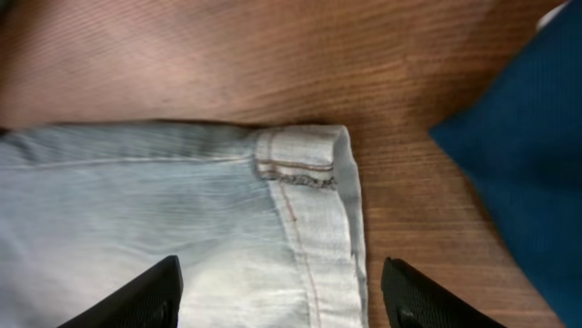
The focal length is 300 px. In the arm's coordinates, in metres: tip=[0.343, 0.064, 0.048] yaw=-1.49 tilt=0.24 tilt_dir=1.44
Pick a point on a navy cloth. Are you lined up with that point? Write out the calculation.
Navy cloth: pixel (512, 140)
Going straight down, the gripper lands at: (314, 195)
Error right in the image: about 0.074 m
Error up in the image: about 0.035 m
Image right, in the arm's axes = (cos(yaw), sin(yaw)) = (cos(-1.49), sin(-1.49)) = (0.081, -0.997)
Image up, in the arm's axes = (-sin(yaw), cos(yaw)) = (0.997, 0.081)
Move = error right * image right + error up * image up = 0.074 * (0.081, -0.997) + 0.035 * (0.997, 0.081) = (0.041, -0.071) m
New position = tip + move = (0.343, 0.064) + (0.041, -0.071) = (0.384, -0.007) m
Length of the move = sqrt(0.041^2 + (-0.071)^2) = 0.082 m
Lined up (within 0.02 m)? 0.082 >= 0.02, so no
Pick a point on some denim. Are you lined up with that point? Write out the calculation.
Denim: pixel (125, 194)
Going straight down, the gripper lands at: (314, 195)
Error right in the image: about -0.120 m
Error up in the image: about -0.020 m
Image right, in the arm's axes = (cos(yaw), sin(yaw)) = (cos(-1.49), sin(-1.49)) = (0.081, -0.997)
Image up, in the arm's axes = (-sin(yaw), cos(yaw)) = (0.997, 0.081)
Move = error right * image right + error up * image up = -0.120 * (0.081, -0.997) + (-0.020) * (0.997, 0.081) = (-0.030, 0.118) m
New position = tip + move = (0.343, 0.064) + (-0.030, 0.118) = (0.313, 0.182) m
Length of the move = sqrt((-0.030)^2 + 0.118^2) = 0.122 m
Lined up (within 0.02 m)? 0.122 >= 0.02, so no
